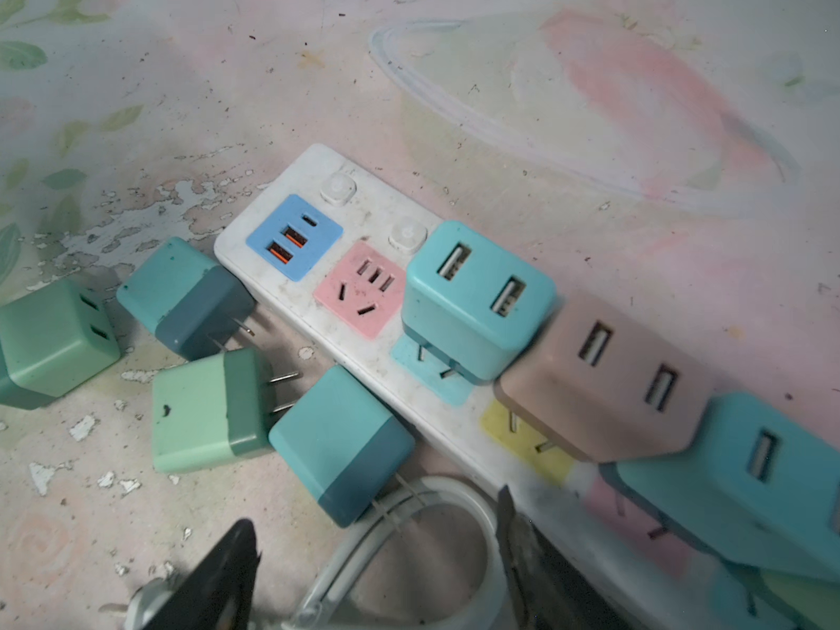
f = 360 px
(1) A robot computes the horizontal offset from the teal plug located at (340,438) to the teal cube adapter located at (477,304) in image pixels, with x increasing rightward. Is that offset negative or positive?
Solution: Positive
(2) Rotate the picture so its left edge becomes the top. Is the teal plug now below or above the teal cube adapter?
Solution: Above
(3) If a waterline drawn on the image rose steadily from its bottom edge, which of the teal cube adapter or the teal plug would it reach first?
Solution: The teal plug
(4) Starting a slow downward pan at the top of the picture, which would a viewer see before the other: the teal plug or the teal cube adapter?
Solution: The teal cube adapter
